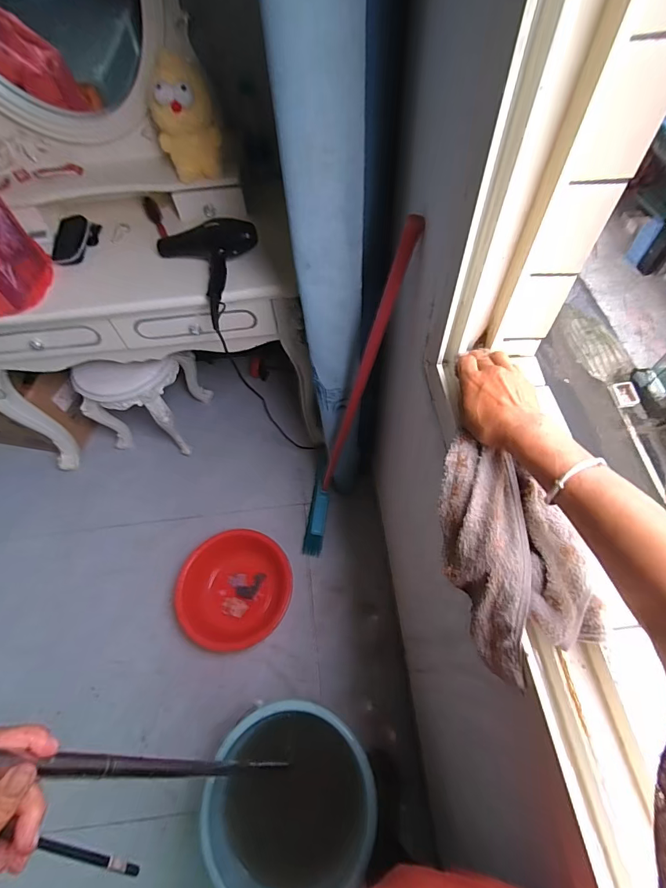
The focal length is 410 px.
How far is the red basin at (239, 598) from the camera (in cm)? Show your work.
Edge pixels: (232, 529), (232, 653)
Actual size: about 38.2 cm
Apparent size = 653 - 529 = 124 px
Depth = focal length * actual size / apparent size = 410 * 38.2 / 124 = 126.3 cm
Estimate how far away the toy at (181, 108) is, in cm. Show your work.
Edge pixels: (164, 50), (202, 181)
Actual size: about 31.5 cm
Apparent size = sqrt((202 - 164)^2 + (181 - 50)^2) = 136 px
Depth = focal length * actual size / apparent size = 410 * 31.5 / 136 = 95.0 cm
